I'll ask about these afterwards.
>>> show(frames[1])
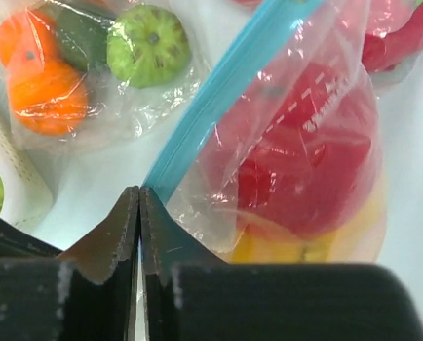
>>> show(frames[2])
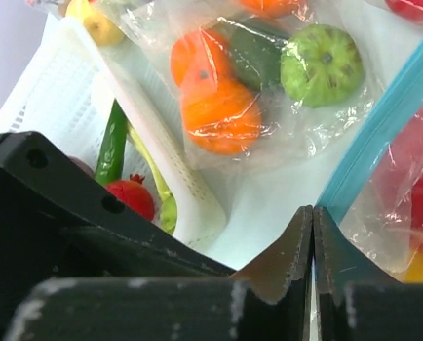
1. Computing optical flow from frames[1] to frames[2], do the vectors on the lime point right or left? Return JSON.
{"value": "right"}
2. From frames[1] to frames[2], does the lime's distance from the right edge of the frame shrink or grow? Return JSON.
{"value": "shrink"}
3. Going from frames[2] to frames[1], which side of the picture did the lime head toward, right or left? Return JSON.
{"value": "left"}
